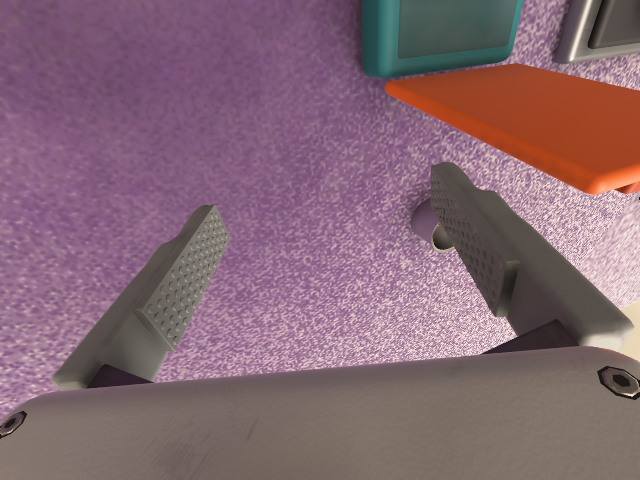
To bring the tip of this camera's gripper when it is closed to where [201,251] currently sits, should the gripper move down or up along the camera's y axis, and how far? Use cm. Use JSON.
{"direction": "down", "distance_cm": 2.2}

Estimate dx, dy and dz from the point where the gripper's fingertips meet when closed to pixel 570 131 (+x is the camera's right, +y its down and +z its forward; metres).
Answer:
(0.105, -0.028, -0.023)

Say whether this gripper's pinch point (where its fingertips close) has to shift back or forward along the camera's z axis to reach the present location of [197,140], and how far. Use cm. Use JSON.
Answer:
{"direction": "forward", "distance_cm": 5.6}

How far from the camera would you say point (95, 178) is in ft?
0.627

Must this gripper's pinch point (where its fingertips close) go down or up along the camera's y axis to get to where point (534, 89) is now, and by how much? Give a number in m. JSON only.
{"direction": "up", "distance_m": 0.069}

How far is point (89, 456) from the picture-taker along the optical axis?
43 mm

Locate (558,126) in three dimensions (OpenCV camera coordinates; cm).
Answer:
(10.4, -4.9, 12.7)

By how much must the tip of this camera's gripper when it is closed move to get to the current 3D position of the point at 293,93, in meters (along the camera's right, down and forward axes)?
(-0.020, -0.088, 0.064)

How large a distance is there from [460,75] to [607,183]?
135 millimetres

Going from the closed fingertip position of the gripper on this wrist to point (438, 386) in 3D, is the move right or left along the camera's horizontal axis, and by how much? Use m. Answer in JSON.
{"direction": "right", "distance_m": 0.016}

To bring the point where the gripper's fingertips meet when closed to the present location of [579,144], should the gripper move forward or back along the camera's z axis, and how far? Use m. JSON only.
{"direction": "back", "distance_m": 0.032}

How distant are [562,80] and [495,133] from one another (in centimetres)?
10.3

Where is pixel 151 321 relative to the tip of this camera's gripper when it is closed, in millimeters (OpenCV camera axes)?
(-55, 44, -52)

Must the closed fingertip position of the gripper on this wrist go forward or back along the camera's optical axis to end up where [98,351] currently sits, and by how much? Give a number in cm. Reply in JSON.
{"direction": "back", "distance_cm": 6.7}

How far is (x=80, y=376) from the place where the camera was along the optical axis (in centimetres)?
7.2

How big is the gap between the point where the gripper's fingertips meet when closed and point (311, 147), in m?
0.104

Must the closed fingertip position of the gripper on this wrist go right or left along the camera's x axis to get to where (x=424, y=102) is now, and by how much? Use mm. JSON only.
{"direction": "right", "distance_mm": 57}

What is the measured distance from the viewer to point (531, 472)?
0.032 m

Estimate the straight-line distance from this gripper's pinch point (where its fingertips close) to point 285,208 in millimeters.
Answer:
110

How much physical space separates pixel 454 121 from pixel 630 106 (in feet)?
0.279
